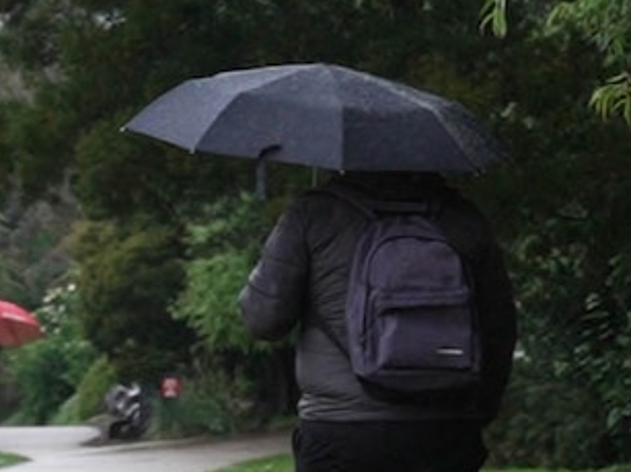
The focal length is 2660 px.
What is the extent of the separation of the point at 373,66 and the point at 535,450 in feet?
39.4

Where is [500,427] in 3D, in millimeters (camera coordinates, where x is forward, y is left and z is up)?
(34398, -2387, -2479)

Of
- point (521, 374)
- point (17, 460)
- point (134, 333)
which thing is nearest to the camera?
point (521, 374)

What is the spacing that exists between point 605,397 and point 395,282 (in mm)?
23640

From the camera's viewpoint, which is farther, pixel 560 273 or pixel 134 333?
pixel 134 333

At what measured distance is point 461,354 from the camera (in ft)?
25.4

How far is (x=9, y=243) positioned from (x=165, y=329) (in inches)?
1018

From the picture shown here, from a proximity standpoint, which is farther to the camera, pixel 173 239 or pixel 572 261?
pixel 173 239

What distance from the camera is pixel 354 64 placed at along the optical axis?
2300 cm

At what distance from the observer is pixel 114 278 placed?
4872cm

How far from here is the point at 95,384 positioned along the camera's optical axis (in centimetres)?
6095

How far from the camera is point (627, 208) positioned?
914 inches

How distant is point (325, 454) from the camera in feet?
25.8

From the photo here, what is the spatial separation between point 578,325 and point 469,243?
78.5 ft

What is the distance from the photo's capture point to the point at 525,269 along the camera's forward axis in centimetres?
2487

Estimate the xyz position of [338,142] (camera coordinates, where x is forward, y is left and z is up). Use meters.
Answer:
(7.88, -0.07, 0.28)

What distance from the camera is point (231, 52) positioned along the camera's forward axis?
22829mm

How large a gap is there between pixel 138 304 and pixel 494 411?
41.5 meters

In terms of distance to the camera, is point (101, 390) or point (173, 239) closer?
point (173, 239)

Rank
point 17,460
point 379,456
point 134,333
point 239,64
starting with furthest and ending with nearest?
1. point 134,333
2. point 17,460
3. point 239,64
4. point 379,456

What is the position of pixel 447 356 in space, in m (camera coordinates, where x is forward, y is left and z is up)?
(7.72, -0.38, -0.35)

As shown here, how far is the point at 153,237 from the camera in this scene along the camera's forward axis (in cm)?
4711

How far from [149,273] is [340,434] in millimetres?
40627
